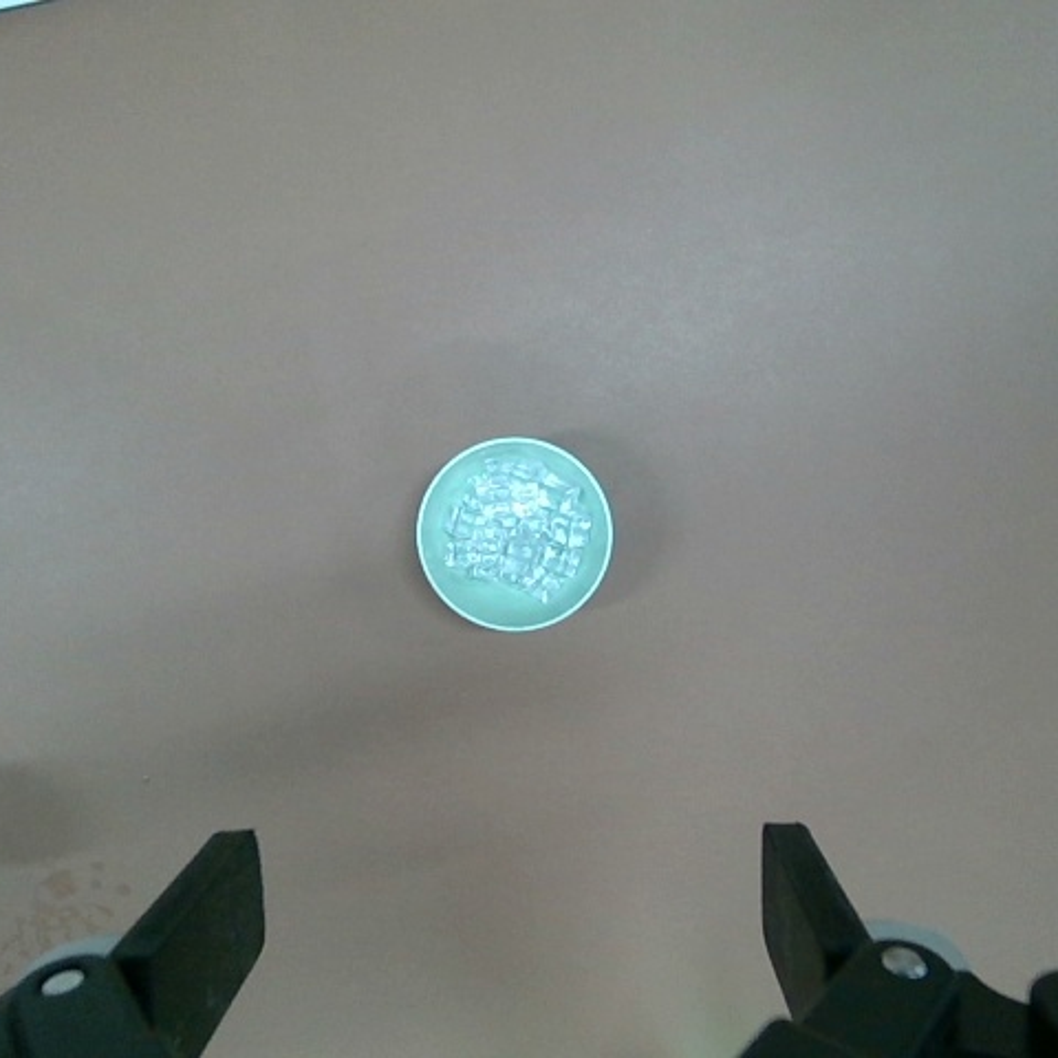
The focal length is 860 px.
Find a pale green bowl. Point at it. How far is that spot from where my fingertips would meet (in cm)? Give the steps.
Where the fingertips would meet: pixel (513, 843), depth ≈ 16.4 cm
Pale green bowl: pixel (499, 607), depth ≈ 61.2 cm
Forward = object depth - fingertip depth = 61.2 - 16.4 = 44.8 cm
Right of the fingertips ≈ -3.9 cm
Down from the fingertips ≈ -0.6 cm
Straight-line distance = √(forward² + right² + down²) = √(44.8² + (-3.9)² + (-0.6)²) = 45.0 cm
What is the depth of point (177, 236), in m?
0.607
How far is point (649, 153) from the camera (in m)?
0.604
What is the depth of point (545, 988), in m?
0.688
